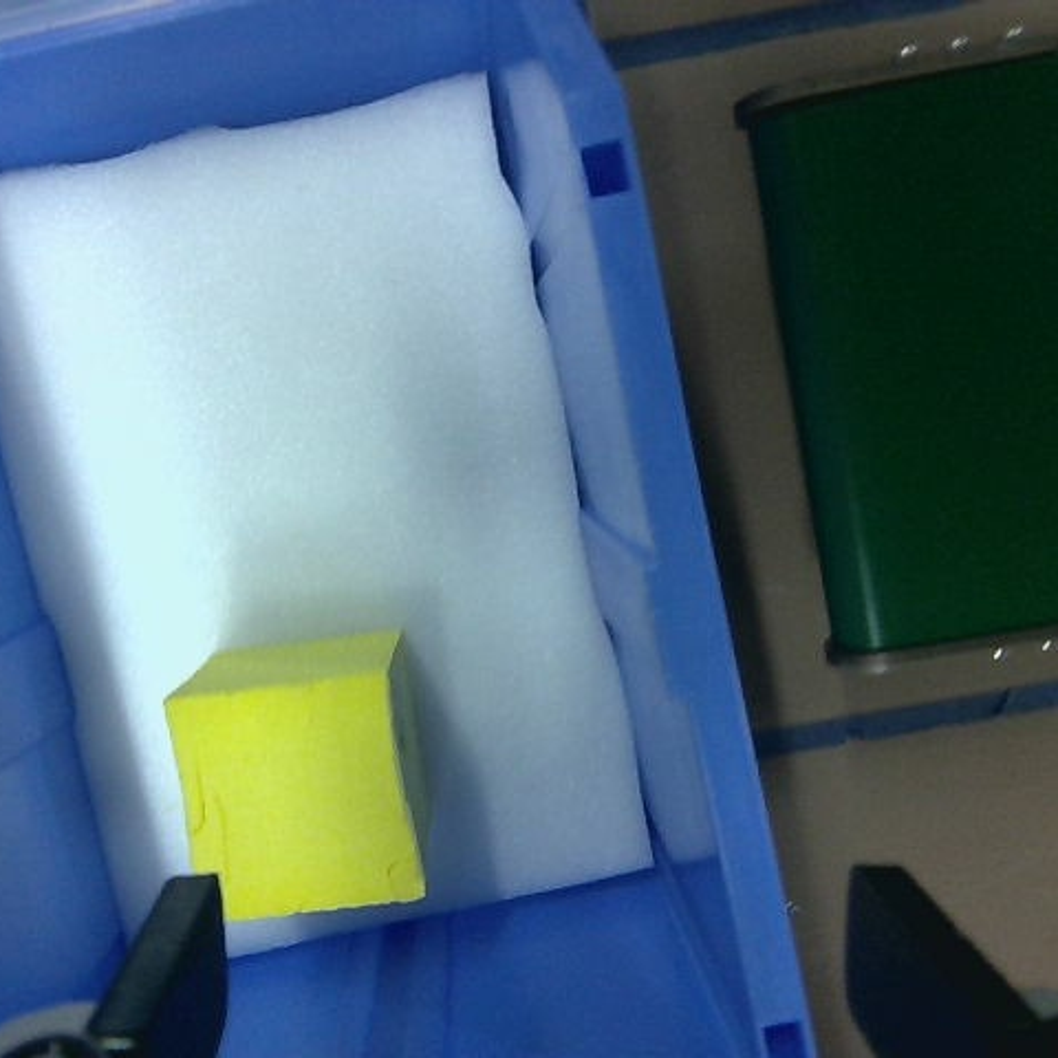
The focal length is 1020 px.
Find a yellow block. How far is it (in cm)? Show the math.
Position in the image: (300, 774)
Edges: (183, 793), (404, 766)
Apparent size = sqrt((404 - 183)^2 + (793 - 766)^2) = 223 px
True size: about 5.7 cm
Depth = focal length * true size / apparent size = 1020 * 5.7 / 223 = 26.1 cm
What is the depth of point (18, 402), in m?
0.31
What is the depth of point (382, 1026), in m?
0.28
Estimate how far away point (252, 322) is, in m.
0.31
